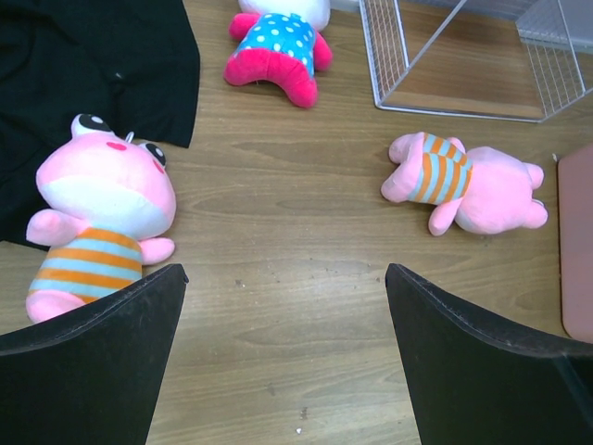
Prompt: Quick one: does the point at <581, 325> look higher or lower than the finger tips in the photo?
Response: Lower.

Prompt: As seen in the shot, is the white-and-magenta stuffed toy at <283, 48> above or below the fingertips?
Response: Above.

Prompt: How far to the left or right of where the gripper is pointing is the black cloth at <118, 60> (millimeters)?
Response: 200 millimeters left.

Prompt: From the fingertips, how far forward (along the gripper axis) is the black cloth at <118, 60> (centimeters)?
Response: 33 centimeters.

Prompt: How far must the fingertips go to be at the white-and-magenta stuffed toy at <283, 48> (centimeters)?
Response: 34 centimeters.

